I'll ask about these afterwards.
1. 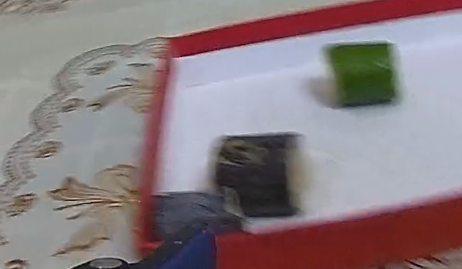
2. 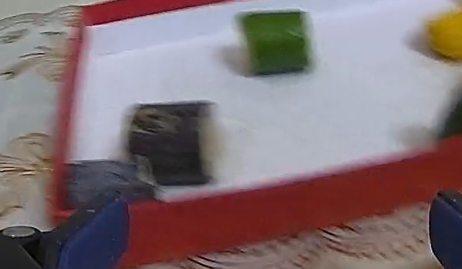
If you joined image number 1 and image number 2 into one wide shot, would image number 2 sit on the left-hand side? No
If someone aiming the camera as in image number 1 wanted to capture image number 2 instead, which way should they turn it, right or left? Right
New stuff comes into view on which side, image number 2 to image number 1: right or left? Left
